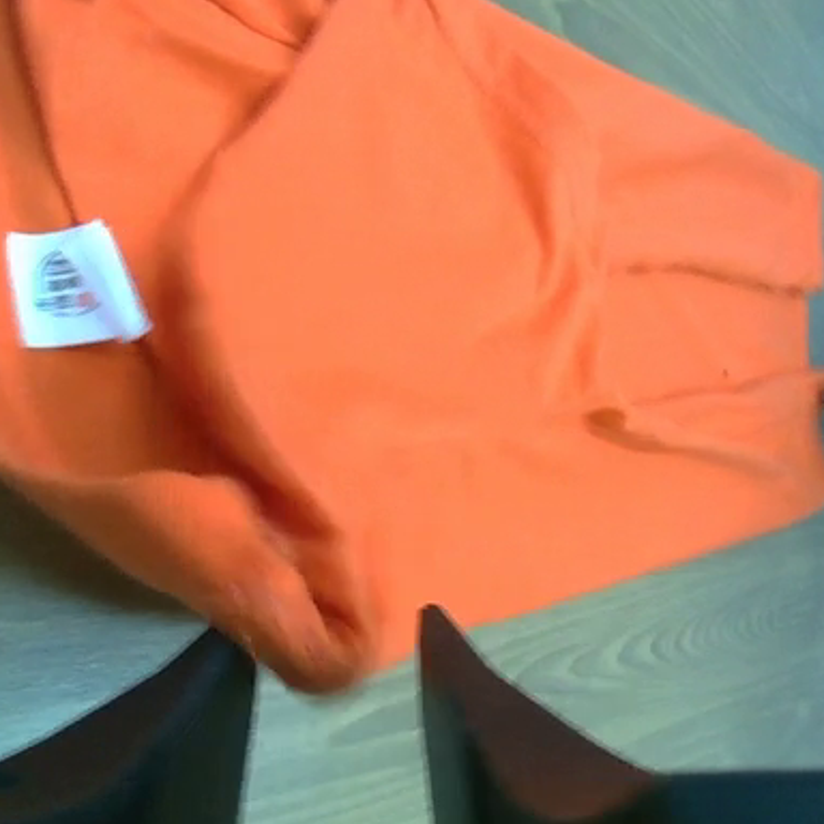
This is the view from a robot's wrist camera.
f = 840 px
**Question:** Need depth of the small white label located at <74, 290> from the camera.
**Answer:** I'd estimate 17.9 cm.

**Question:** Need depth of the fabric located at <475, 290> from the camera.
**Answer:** I'd estimate 29.4 cm.

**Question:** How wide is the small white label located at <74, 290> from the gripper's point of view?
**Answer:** Just about 2.4 cm.

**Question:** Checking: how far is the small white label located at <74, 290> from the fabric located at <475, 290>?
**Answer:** It's about 15.6 cm.

